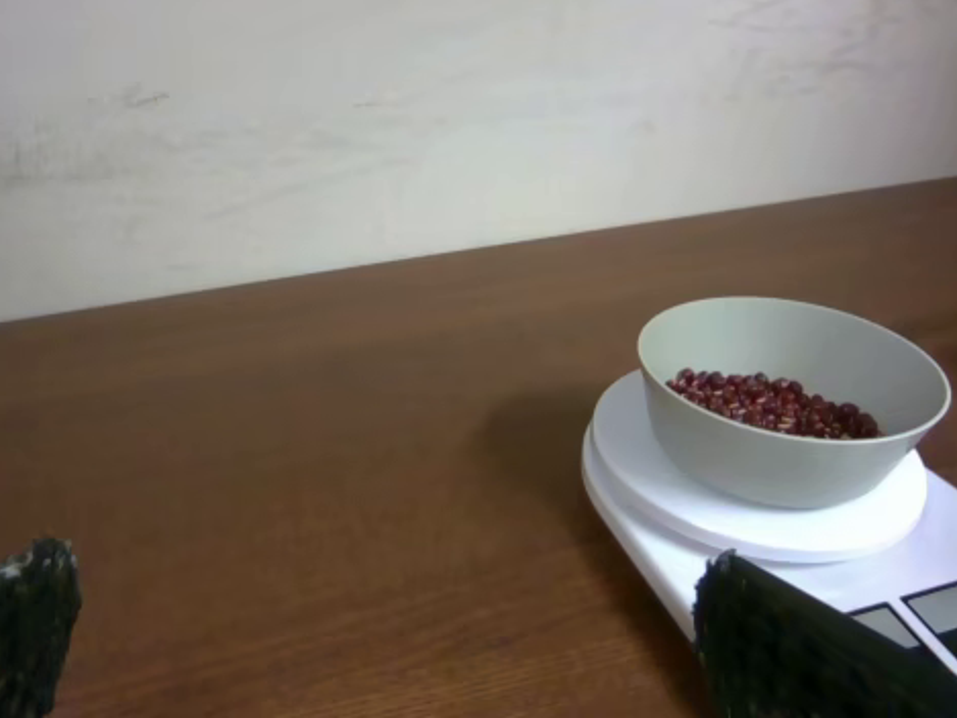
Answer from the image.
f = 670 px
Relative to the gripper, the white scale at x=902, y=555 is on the right.
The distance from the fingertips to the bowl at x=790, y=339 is 313 mm.
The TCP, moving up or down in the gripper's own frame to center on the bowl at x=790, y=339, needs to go 69 mm down.
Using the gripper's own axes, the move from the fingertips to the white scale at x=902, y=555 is 209 mm to the right, 123 mm down and 137 mm forward.
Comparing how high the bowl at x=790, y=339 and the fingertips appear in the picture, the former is higher.
